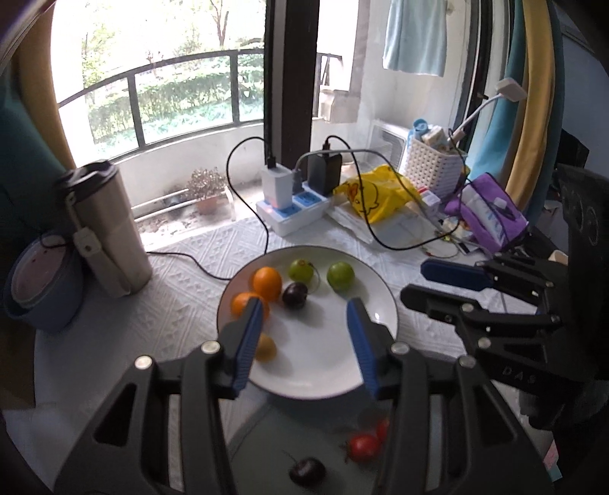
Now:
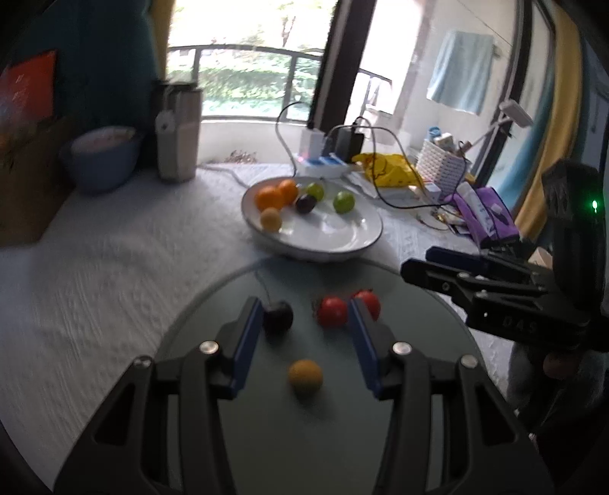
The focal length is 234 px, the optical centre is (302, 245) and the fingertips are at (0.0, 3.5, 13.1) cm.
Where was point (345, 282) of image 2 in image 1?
[370, 408]
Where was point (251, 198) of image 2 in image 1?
[225, 308]
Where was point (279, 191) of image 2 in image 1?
[258, 292]
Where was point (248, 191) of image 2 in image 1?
[220, 299]
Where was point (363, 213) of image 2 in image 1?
[367, 284]
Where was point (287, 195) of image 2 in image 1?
[269, 292]
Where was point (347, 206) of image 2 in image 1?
[347, 283]
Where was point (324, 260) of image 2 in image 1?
[341, 393]
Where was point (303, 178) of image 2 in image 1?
[282, 251]
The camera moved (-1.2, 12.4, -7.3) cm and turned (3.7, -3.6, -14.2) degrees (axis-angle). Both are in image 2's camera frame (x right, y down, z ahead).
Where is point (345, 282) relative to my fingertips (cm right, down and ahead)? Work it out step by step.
Match in image 1: (370, 408)
Lens distortion: too large to triangulate
Depth by eye ≈ 24.0 cm
Right of the camera = (x − centre x) × depth ÷ focal length = (345 − 302) × 24.0 ÷ 234 = 4.4 cm
Down from the camera = (y − centre y) × depth ÷ focal length = (282 − 245) × 24.0 ÷ 234 = 3.8 cm
From the fingertips = (right, down, depth) − fingertips = (4.4, 3.8, 24.0) − (0.0, 3.5, 13.1) = (4.4, 0.3, 10.9) cm
Between the fingers? no
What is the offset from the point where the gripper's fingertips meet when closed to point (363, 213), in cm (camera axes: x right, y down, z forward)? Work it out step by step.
Match in image 1: (367, 284)
Lens distortion: small
Corrected for the turn = (367, 284) rotated by (-3.7, 3.6, 14.2) degrees = (370, 318)
Shift in y = 318 − 213 = 105 px
Pixels from centre = 318 − 245 = 73 px
Depth = (focal length × move down − pixels from centre × move ahead) ÷ shift = (234 × 12.4 − 73 × (-7.3)) ÷ 105 = (2901.6 − (-532.9)) ÷ 105 = 3434.5 ÷ 105 = 32.7 cm
Right of the camera ≈ 8.7 cm
Down from the camera ≈ -4.7 cm
From the fingertips = (right, down, depth) − fingertips = (8.7, -4.7, 32.7) − (0.0, 3.5, 13.1) = (8.7, -8.2, 19.6) cm
Between the fingers? no
